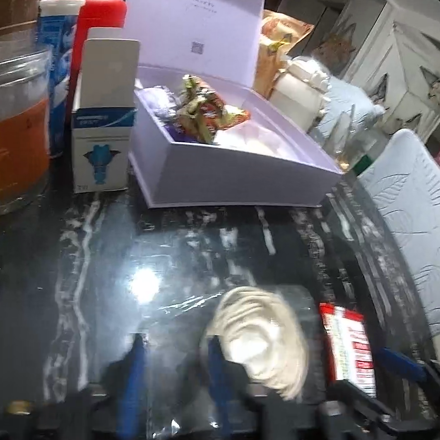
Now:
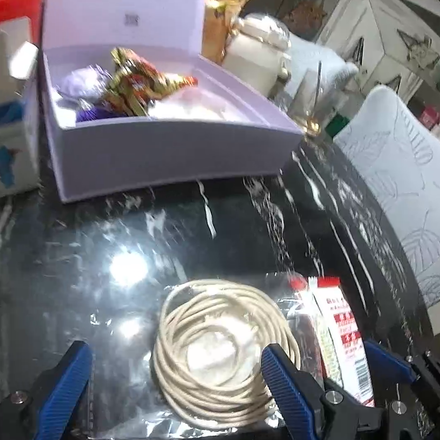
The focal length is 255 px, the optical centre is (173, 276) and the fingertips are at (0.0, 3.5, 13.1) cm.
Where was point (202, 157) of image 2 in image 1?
[262, 187]
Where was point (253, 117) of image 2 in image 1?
[301, 156]
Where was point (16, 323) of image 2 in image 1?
[113, 308]
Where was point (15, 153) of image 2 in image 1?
[115, 154]
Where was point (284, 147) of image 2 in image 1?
[324, 185]
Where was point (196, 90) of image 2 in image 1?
[253, 125]
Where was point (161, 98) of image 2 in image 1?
[227, 128]
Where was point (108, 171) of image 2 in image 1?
[194, 188]
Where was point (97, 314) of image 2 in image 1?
[187, 307]
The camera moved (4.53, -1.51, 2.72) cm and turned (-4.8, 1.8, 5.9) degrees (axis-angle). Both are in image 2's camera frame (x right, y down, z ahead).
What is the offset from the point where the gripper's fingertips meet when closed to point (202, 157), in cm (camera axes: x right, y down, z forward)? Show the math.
In image 1: (262, 187)
Lens distortion: too large to triangulate
Depth by eye ~ 17.9 cm
Right of the camera ~ 2.2 cm
Down from the camera ~ -9.1 cm
From the fingertips = (right, down, depth) - fingertips = (2.2, -9.1, 17.9) - (0.0, 3.5, 13.1) = (2.2, -12.6, 4.8) cm
Between the fingers? no
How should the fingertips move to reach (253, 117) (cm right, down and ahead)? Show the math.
In image 1: (301, 156)
Lens distortion: too large to triangulate
Depth by eye ~ 24.3 cm
Right of the camera ~ 9.3 cm
Down from the camera ~ -18.3 cm
From the fingertips = (right, down, depth) - fingertips = (9.3, -18.3, 24.3) - (0.0, 3.5, 13.1) = (9.3, -21.8, 11.2) cm
Between the fingers? no
